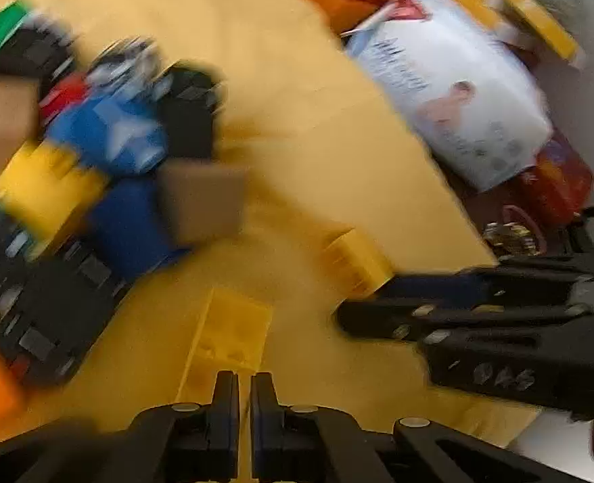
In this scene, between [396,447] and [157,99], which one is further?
[157,99]

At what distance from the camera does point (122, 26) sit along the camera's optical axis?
10.54 inches

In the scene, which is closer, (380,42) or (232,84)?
(232,84)

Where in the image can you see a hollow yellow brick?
(227, 339)

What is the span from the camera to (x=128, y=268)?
6.75 inches

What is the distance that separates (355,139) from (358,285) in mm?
112

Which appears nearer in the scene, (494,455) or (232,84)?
(494,455)

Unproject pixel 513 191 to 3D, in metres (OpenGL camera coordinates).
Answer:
(0.209, 0.050, -0.455)

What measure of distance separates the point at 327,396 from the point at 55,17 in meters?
0.246

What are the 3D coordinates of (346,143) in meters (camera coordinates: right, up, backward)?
(0.030, 0.060, -0.305)

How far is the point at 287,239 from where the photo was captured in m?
0.233

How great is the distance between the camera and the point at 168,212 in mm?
184

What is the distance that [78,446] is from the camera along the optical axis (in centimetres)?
7.9

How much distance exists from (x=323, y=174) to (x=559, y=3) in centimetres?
34.2

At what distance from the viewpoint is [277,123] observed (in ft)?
0.907

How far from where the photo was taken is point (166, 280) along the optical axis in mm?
190

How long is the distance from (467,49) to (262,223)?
8.98 inches

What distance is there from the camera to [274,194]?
0.784ft
